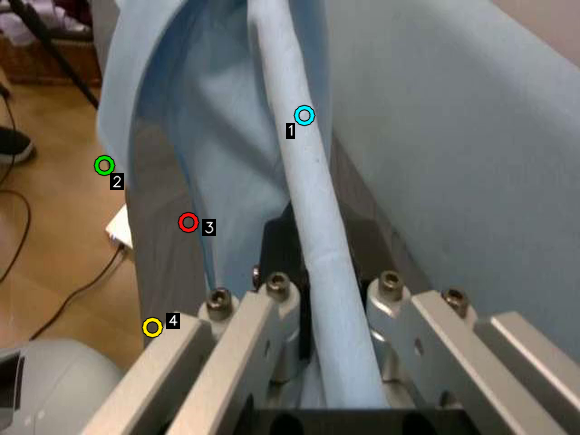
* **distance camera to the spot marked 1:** 118 mm.
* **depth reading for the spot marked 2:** 1169 mm.
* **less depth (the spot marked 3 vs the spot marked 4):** The spot marked 4.
